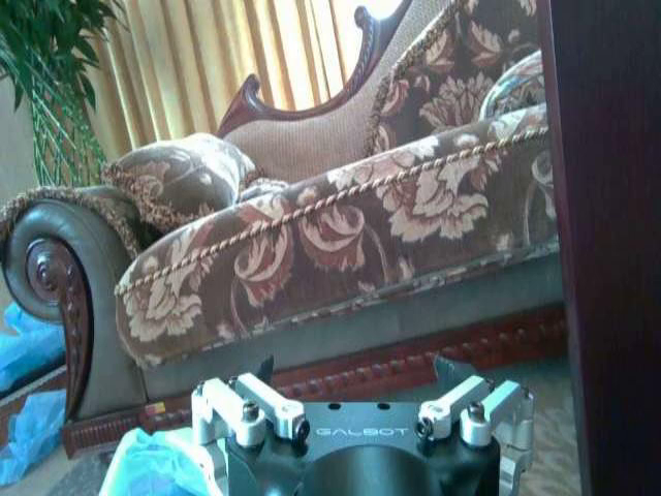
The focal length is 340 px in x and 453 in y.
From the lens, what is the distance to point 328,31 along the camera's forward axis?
7.049 ft

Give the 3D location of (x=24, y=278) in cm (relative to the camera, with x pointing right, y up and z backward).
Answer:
(-77.6, -4.5, -83.3)

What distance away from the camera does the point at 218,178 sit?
101.2 centimetres

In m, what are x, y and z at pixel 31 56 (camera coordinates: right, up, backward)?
(-1.570, 0.770, -1.731)

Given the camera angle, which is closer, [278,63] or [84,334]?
[84,334]

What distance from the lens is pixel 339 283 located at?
26.61 inches

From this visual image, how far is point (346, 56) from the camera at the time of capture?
2155 mm

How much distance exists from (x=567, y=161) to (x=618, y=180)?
0.049 metres

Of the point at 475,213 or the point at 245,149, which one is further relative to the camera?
the point at 245,149

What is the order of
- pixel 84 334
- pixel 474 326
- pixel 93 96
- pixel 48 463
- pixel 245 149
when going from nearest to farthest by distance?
1. pixel 474 326
2. pixel 84 334
3. pixel 48 463
4. pixel 245 149
5. pixel 93 96

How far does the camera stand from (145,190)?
2.838ft

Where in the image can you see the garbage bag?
(155, 465)

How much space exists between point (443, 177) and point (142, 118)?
2.415 m

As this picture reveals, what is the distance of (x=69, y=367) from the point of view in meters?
0.866

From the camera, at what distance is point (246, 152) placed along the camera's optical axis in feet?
5.281

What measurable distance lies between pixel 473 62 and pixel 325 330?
93.1 cm

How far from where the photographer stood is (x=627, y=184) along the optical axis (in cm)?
33.3

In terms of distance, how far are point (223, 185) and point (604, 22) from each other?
0.932 meters
